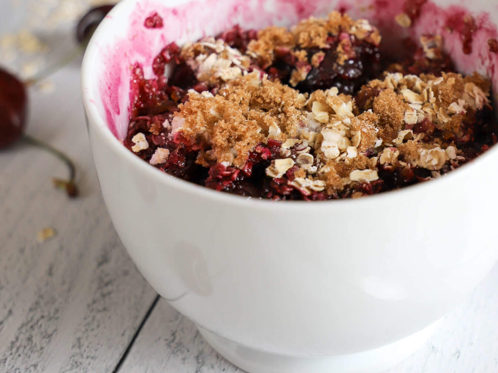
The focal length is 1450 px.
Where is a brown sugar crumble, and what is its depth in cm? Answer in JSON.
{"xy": [309, 111], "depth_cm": 34.4}
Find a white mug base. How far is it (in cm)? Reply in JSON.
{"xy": [317, 365], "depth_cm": 33.0}
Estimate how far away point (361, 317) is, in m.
0.30
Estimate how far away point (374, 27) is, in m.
0.38
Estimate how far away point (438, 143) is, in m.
0.33
